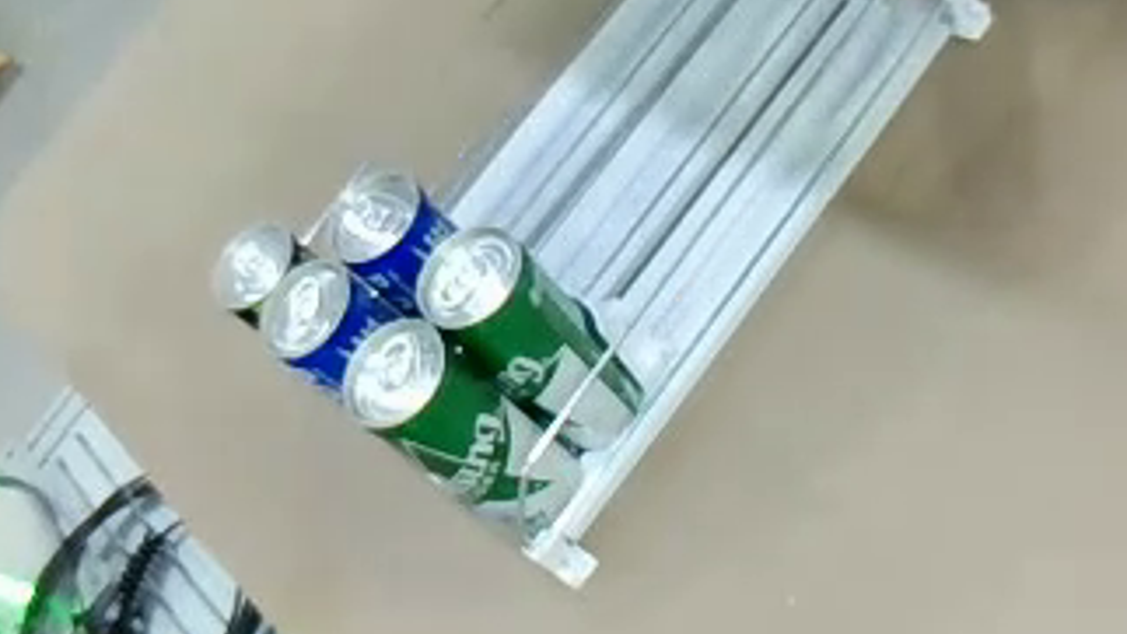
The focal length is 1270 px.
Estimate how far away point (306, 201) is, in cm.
84.2
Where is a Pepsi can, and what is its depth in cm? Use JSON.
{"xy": [320, 309], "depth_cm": 56.9}
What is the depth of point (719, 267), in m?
0.66
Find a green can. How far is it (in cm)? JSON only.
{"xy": [411, 394], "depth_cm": 52.1}
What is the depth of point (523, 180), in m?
0.75
